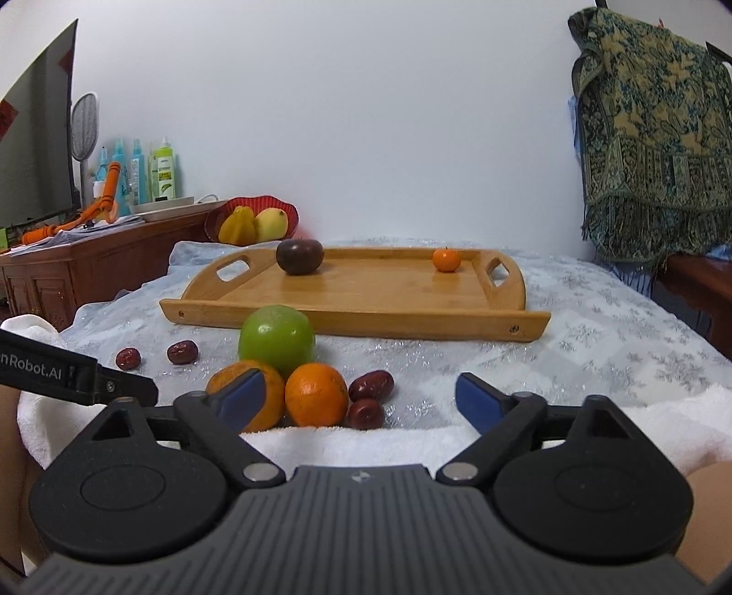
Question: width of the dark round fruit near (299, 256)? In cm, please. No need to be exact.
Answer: 6

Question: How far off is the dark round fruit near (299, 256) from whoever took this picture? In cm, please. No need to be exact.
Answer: 44

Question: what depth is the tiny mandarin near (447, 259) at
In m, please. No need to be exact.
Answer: 0.43

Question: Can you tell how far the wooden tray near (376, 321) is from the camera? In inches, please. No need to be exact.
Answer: 11

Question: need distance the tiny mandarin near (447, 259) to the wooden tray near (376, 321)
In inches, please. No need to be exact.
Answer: 7

